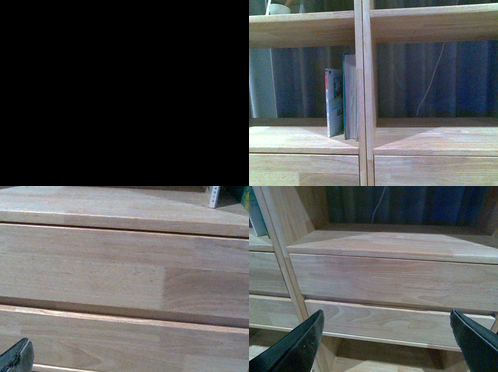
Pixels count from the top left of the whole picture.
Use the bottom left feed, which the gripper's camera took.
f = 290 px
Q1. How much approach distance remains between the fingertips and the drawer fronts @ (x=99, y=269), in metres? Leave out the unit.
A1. 0.311

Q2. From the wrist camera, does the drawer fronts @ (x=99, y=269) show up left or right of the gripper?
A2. left

